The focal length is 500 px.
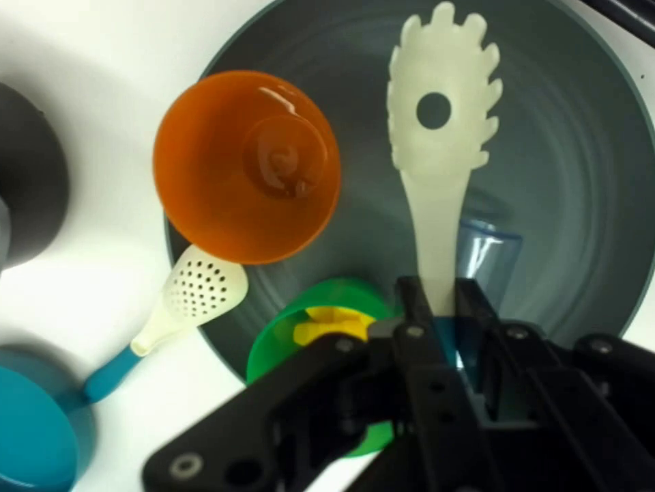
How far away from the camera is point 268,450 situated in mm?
90

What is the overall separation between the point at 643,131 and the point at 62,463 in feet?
1.347

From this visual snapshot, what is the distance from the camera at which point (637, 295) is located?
0.248 metres

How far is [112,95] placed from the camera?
0.957 ft

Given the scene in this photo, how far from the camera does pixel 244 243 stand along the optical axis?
230 millimetres

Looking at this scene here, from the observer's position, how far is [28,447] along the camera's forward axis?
35.8 centimetres

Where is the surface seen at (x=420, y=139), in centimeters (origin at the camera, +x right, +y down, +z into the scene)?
(3.1, -3.5, 16.5)

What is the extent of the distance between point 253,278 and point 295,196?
56 millimetres

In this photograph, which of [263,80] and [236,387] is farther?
[236,387]

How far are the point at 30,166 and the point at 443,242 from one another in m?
0.218

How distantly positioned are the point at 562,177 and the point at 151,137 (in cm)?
23.1

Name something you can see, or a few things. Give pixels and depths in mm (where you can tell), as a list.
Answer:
- black pot (5, 171): 246 mm
- slotted spatula (196, 288): 262 mm
- orange cup (245, 168): 279 mm
- clear cup (490, 260)

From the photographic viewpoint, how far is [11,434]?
357 mm

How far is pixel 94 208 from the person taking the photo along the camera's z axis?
12.19 inches

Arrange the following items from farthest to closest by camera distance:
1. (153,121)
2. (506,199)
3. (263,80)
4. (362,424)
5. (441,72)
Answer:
(153,121)
(506,199)
(263,80)
(441,72)
(362,424)

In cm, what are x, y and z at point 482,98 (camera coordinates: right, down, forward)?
(5.0, -4.8, 16.1)

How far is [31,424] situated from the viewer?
1.157 ft

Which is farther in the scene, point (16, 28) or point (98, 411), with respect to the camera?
point (98, 411)
